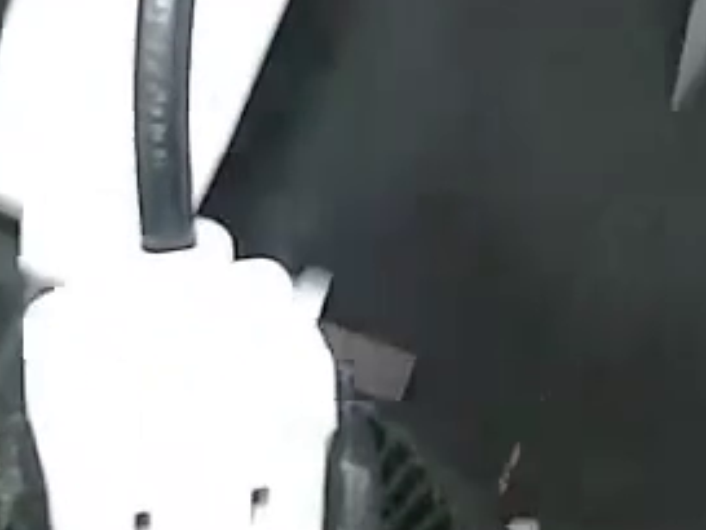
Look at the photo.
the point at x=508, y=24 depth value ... 16.7 cm
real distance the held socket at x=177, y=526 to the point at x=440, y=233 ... 6.7 cm
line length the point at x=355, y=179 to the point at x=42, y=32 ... 4.9 cm
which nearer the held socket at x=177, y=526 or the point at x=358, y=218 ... The held socket at x=177, y=526
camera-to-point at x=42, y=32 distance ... 14.4 cm
